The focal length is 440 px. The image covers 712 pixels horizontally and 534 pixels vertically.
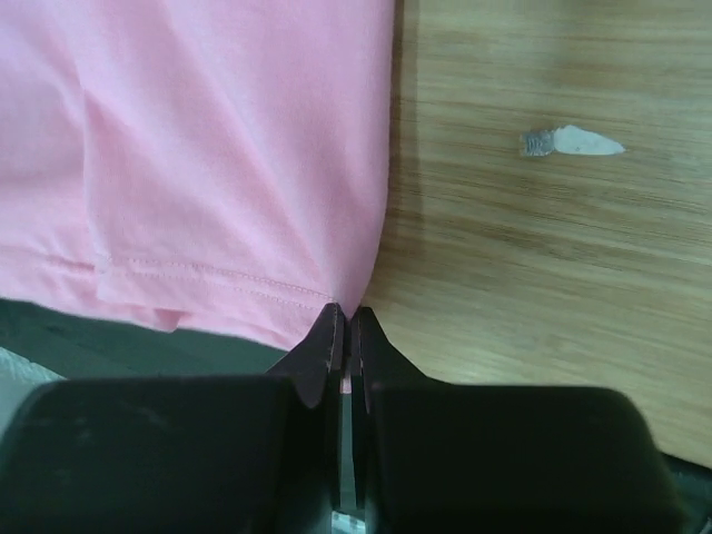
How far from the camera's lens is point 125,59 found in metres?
0.141

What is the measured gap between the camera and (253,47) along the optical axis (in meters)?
0.122

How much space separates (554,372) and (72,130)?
0.651 feet

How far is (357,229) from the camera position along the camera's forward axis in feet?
0.425

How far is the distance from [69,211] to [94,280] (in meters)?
0.032

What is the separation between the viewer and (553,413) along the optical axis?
33 millimetres

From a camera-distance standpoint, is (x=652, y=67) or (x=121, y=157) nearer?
(x=652, y=67)

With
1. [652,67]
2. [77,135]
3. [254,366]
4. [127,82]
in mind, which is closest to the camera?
[652,67]

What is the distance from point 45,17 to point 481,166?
0.530ft

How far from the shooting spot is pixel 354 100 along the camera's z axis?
0.385 ft

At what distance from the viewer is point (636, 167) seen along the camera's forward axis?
105 millimetres

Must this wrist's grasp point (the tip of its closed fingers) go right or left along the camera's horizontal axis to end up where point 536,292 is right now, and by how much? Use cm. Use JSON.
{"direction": "right", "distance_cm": 5.7}

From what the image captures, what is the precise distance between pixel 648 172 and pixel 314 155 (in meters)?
0.086

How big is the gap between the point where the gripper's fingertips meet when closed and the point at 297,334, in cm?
2.1

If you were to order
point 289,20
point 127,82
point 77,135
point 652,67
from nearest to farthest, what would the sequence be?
point 652,67
point 289,20
point 127,82
point 77,135

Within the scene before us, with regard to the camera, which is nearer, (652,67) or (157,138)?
(652,67)

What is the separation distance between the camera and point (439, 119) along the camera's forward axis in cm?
12.0

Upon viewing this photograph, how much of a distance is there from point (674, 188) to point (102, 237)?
19.4 centimetres

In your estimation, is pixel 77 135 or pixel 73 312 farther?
pixel 73 312

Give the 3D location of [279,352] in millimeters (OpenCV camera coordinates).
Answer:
(-34, 38, 192)

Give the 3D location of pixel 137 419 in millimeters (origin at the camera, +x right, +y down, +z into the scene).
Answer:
(-17, 12, 33)

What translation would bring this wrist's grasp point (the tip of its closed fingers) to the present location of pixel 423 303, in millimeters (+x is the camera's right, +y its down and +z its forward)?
(26, -5, 2)

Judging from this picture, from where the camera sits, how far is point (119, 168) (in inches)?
6.36

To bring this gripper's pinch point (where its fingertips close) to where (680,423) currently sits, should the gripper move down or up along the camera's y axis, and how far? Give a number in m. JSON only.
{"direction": "down", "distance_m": 0.030}

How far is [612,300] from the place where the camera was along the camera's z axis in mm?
123

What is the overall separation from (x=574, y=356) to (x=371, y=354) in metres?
0.076

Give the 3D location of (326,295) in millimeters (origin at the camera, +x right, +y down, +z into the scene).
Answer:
(-10, 9, 143)
